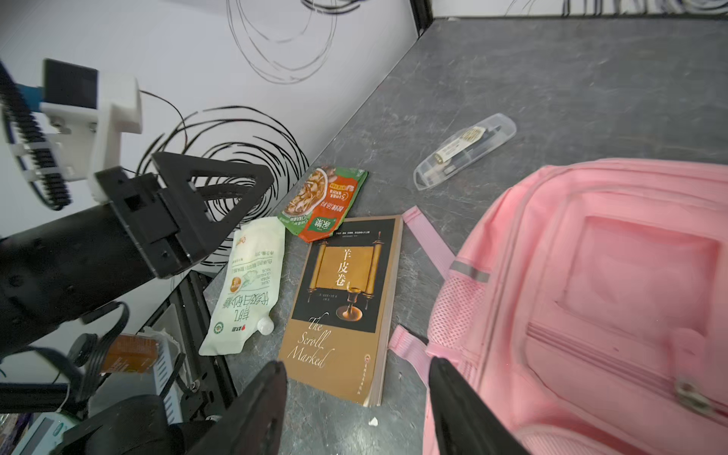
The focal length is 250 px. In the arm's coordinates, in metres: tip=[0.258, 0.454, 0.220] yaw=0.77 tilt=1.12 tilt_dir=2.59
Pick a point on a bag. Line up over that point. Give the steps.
Bag: pixel (580, 316)
Where the gripper would land: (451, 391)
Error right in the picture ≈ 0.110 m
Error up in the picture ≈ 0.038 m
Picture right, in the arm's axes = (cos(yaw), sin(yaw)) = (cos(0.77), sin(0.77)) = (0.718, 0.696)
Picture up, in the arm's axes = (-sin(yaw), cos(yaw)) = (-0.696, 0.718)
Move = error right × picture right + error up × picture up = 0.110 × (0.718, 0.696) + 0.038 × (-0.696, 0.718) = (0.053, 0.104) m
New position = tip + move = (0.258, 0.454) + (0.053, 0.104) = (0.311, 0.558) m
Length of the move = √(0.053² + 0.104²) = 0.117 m
Lined up already (within 0.02 m)? 0.117 ≥ 0.02, so no
